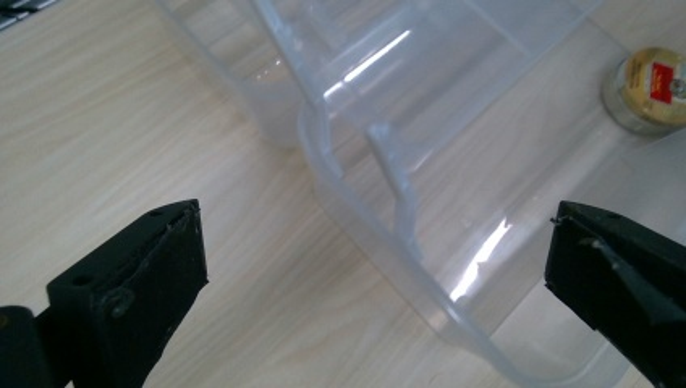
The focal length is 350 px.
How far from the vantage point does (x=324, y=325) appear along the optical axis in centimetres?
24.0

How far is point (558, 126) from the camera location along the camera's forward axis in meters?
0.296

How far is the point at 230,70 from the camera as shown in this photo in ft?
0.939

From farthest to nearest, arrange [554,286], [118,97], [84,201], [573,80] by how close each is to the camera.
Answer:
[573,80] > [118,97] > [84,201] > [554,286]

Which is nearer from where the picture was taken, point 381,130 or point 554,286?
point 554,286

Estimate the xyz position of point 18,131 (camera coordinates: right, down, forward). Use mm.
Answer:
(-242, -47, 259)

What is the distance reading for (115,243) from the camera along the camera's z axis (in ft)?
0.228

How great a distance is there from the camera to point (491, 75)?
30.5cm

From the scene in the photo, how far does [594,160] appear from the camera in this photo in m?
0.290

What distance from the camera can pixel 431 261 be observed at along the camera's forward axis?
25.7 centimetres

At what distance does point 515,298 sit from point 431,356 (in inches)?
2.98

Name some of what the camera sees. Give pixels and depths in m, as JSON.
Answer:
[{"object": "tin", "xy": [652, 86], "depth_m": 0.280}]

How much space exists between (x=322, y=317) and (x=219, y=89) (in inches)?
7.61

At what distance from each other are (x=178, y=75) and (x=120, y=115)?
5.4 centimetres

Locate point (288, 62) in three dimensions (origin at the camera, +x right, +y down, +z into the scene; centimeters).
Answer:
(-4.5, -11.0, 29.2)

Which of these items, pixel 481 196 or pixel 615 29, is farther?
pixel 615 29

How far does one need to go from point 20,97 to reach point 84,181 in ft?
0.290

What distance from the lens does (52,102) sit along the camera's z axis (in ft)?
0.877
